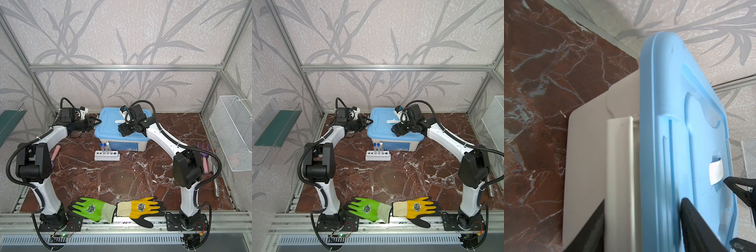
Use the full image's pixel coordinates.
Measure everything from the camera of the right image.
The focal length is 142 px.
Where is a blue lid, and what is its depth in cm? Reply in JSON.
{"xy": [674, 109], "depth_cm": 9.8}
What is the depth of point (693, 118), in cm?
13.6
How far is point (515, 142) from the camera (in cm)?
16.4
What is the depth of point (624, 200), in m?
0.08
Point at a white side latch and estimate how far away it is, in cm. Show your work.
Position in the image: (620, 163)
Opposite edges: (605, 184), (634, 184)
Size in pixels = 634 - 605 = 29 px
Real size ≈ 1.7 cm
Depth = focal length · real size / size in pixels = 142 · 1.7 / 29 = 8.3 cm
